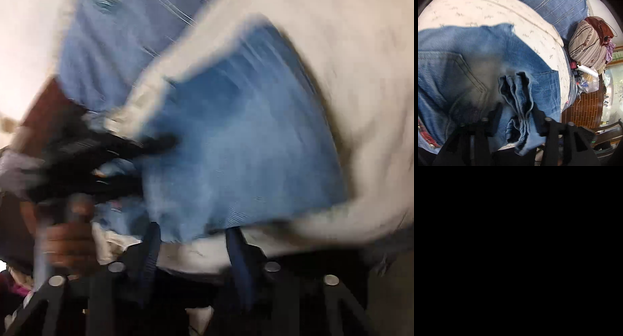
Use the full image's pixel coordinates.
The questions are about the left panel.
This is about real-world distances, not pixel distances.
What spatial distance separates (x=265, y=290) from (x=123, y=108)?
76.0cm

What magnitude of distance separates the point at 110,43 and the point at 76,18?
0.180 m

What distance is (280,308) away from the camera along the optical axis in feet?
0.194

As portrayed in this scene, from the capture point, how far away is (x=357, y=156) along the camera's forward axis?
0.319 feet

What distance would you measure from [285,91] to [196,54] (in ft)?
0.893

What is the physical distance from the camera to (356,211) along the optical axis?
91 mm

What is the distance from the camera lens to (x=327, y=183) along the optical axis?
0.345 ft

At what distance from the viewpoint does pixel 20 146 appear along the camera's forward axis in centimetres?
62.8

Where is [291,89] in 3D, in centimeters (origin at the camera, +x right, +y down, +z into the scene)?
(6.1, -5.5, 13.1)

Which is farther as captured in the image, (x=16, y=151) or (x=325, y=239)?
(x=16, y=151)

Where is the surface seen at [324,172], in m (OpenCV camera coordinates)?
(0.069, 0.002, 0.108)

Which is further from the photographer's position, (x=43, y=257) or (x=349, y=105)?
(x=43, y=257)

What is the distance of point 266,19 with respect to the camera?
203mm

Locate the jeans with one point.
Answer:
(237,145)

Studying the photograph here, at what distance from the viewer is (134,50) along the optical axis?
53.6cm

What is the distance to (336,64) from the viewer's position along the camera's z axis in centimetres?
12.0

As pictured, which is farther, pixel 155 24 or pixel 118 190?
pixel 155 24

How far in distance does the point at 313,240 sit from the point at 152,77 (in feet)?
1.905
